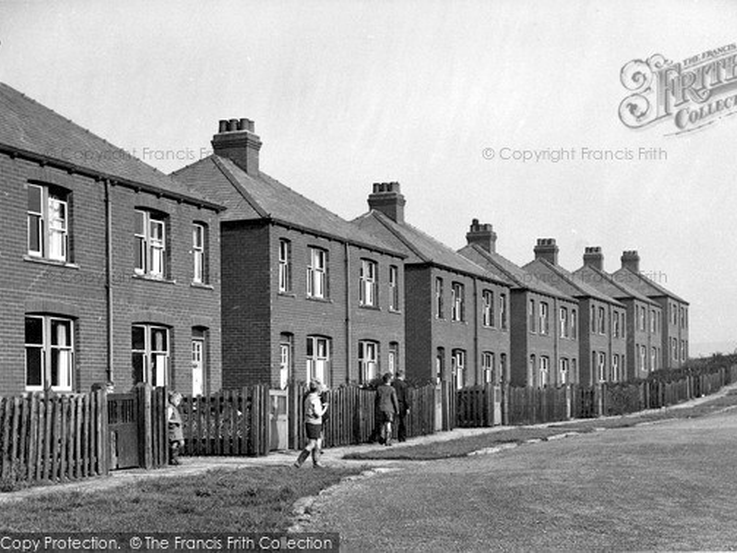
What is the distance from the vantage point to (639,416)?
42.8m

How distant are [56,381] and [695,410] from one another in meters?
30.1

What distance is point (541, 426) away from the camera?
35848 mm

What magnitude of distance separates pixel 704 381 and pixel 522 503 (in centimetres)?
5484

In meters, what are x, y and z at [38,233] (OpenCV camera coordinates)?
(-6.95, -0.91, 23.33)

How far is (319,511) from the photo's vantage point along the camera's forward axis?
42.0ft

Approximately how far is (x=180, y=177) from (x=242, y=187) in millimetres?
2888

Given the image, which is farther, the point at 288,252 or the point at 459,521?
the point at 288,252

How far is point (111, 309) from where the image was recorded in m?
25.3

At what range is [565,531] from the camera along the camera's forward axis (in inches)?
432

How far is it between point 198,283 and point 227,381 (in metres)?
4.33

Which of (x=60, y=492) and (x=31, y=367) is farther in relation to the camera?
(x=31, y=367)

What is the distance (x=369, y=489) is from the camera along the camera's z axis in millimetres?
15352

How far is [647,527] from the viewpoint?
1120 centimetres

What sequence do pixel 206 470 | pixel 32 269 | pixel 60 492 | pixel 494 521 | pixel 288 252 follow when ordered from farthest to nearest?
pixel 288 252
pixel 32 269
pixel 206 470
pixel 60 492
pixel 494 521

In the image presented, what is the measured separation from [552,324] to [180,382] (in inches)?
1397

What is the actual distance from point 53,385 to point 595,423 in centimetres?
2004

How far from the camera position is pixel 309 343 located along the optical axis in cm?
3465

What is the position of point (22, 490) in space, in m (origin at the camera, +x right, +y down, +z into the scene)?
(-4.76, 2.95, 15.22)

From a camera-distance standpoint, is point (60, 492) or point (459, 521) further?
point (60, 492)

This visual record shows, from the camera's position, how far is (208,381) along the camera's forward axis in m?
29.8

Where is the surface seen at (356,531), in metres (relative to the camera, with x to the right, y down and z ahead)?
(-0.13, 2.59, 11.21)

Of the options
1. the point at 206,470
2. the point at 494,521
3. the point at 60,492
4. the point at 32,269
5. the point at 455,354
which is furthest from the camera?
the point at 455,354
